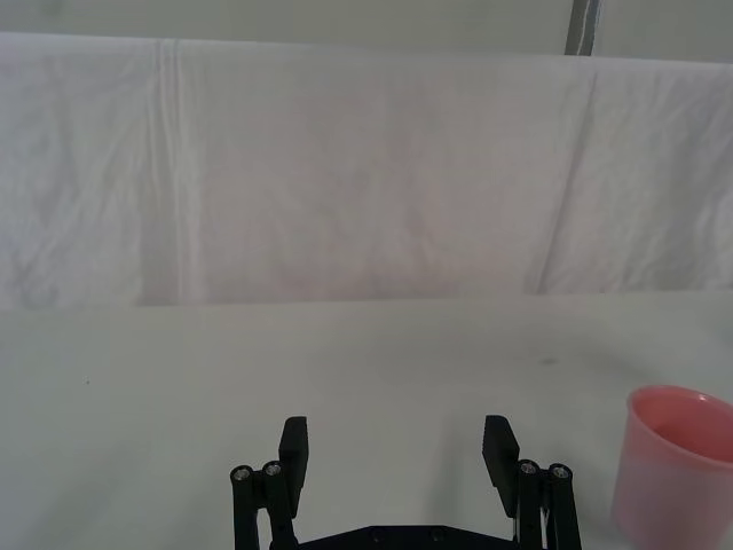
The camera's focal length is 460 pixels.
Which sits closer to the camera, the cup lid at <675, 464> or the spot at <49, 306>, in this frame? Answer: cup lid at <675, 464>
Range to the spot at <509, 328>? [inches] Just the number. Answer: 20.8
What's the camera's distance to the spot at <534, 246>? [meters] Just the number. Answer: 0.637
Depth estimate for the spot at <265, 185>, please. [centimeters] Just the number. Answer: 55.7
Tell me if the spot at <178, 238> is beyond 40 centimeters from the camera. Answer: Yes.
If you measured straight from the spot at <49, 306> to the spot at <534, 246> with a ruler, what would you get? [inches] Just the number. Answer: 25.8
